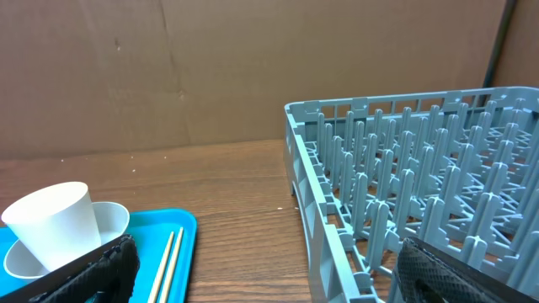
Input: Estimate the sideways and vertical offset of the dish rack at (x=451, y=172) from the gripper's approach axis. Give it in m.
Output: right: 0.193 metres and down: 0.068 metres
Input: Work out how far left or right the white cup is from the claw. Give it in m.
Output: left: 0.222 metres
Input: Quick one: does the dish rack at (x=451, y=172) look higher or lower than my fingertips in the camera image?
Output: higher
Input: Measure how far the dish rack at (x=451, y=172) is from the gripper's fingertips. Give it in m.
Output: 0.271 metres
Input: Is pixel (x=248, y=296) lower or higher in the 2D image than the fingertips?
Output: lower
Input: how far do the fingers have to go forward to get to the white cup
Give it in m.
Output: 0.148 metres
